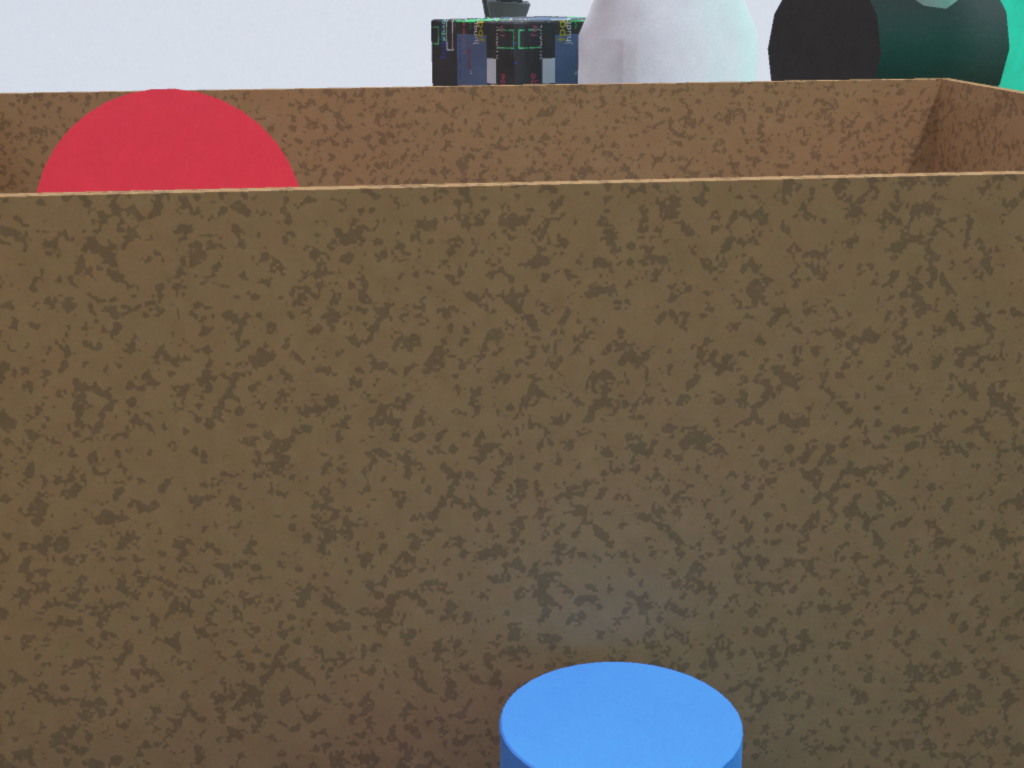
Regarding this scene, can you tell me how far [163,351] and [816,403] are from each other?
0.458 feet

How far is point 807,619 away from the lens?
0.308 metres

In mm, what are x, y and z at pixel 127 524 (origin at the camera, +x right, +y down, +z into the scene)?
(-82, 30, 284)

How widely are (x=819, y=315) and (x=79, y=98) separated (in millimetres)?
328

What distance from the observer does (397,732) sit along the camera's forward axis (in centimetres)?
30.5

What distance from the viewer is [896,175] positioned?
0.281 metres

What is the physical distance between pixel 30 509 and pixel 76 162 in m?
0.081

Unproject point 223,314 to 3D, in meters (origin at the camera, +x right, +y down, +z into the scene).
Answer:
(-0.059, -0.014, 0.273)

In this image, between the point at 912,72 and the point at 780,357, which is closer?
the point at 780,357

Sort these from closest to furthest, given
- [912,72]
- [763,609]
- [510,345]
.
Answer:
[510,345] → [763,609] → [912,72]

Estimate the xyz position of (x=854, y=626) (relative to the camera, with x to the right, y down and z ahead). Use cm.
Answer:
(7.9, 5.6, 30.9)

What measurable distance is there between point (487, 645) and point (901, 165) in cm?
32.7

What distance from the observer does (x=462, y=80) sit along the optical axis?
62.3cm

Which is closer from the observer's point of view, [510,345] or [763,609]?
[510,345]

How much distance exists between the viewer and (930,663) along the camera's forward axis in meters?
0.314

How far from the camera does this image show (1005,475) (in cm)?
30.2

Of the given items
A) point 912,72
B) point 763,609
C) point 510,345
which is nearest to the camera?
point 510,345

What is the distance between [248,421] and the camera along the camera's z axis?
280mm

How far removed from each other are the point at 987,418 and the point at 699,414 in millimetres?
66

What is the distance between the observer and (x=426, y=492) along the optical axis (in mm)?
289

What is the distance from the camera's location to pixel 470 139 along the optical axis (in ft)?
1.712

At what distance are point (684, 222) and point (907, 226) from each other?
48 mm
